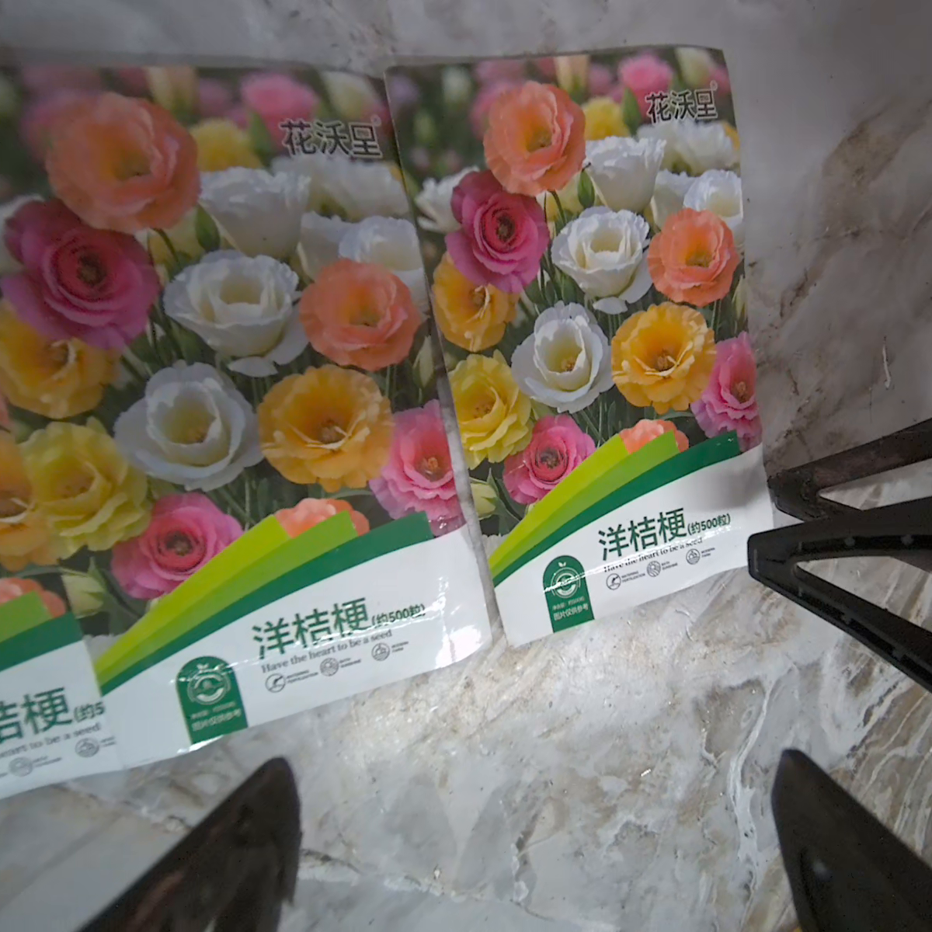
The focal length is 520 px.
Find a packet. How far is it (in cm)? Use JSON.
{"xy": [571, 166], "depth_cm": 17.0}
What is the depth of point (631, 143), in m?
0.17
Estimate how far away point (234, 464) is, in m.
0.15
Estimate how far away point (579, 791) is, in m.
0.21
